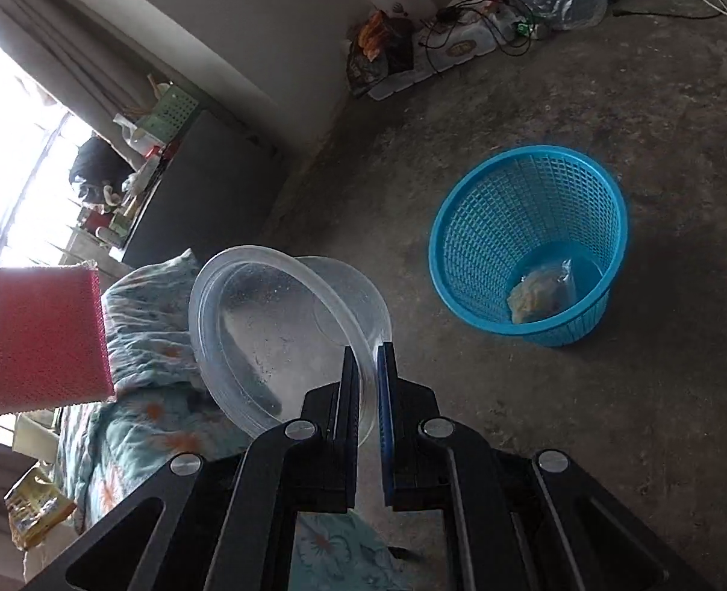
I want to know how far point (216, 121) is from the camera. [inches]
42.1 inches

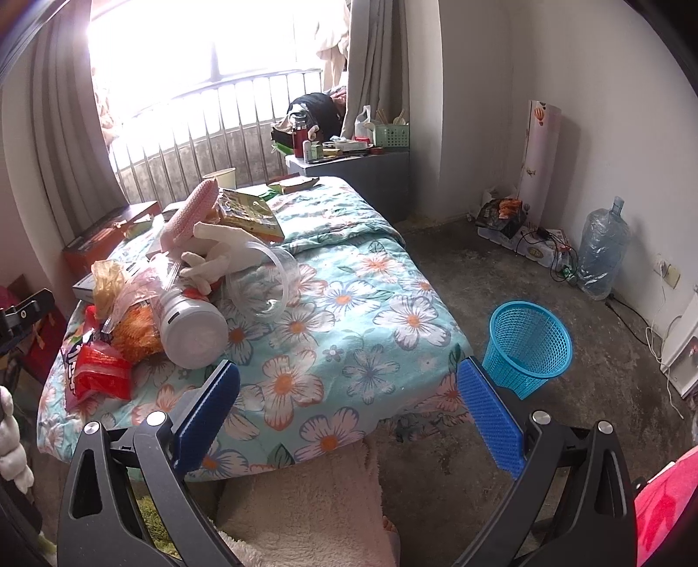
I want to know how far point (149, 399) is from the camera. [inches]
7.8 inches

